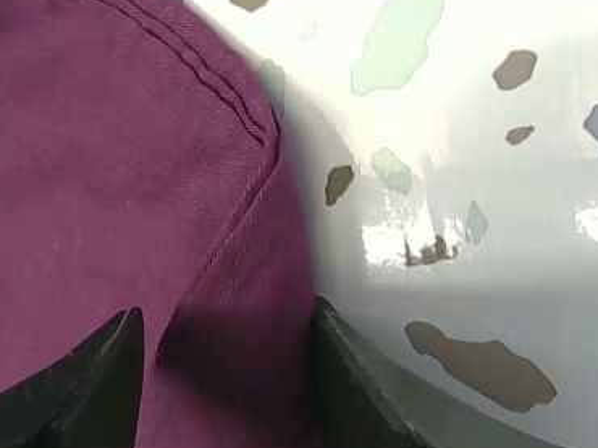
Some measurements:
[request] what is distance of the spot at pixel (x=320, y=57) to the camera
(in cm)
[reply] 15.0cm from the camera.
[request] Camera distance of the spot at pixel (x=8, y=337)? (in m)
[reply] It's about 0.212m away.
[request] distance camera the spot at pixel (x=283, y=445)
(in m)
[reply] Depth: 0.141m.
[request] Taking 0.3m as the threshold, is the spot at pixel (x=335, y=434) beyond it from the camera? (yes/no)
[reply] no
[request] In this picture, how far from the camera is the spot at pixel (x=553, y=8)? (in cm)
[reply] Maybe 12.4cm.
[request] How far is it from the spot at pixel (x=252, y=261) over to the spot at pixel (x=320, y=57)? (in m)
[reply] Looks like 0.050m.
